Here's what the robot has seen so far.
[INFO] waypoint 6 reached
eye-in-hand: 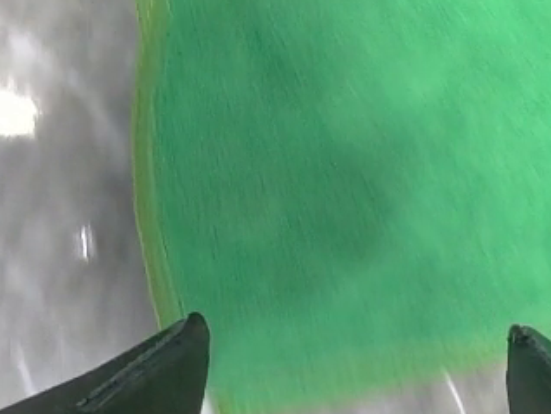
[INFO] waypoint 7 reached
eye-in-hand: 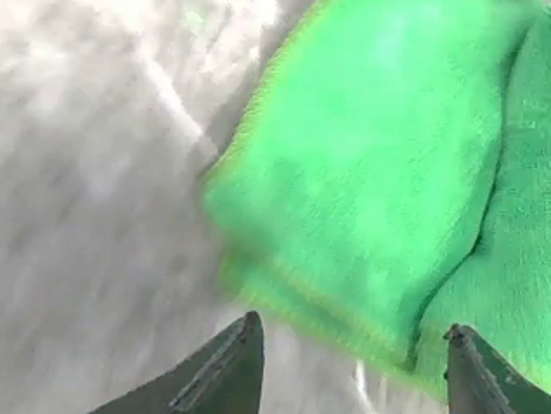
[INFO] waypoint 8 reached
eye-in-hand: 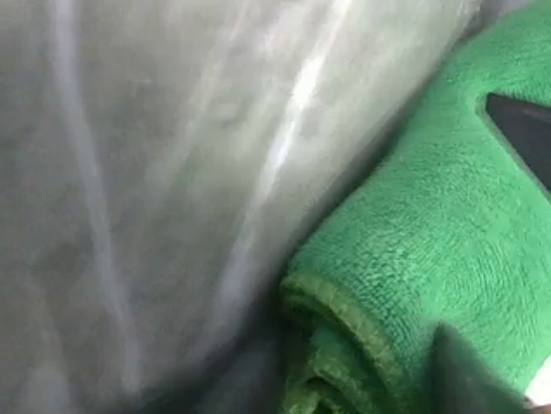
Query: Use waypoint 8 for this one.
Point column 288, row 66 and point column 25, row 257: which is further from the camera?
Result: Point column 288, row 66
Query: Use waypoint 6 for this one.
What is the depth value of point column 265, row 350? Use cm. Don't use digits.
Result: Nineteen centimetres
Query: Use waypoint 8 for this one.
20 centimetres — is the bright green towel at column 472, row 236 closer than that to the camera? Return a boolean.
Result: True
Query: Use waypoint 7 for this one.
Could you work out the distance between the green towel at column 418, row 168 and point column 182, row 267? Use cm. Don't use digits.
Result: Nine centimetres
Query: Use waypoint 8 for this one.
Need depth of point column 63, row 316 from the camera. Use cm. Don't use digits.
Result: Eight centimetres
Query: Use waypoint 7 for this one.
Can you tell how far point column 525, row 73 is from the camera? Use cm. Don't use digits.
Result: Twenty-four centimetres
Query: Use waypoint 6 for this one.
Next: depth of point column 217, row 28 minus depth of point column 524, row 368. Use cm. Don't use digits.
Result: Five centimetres
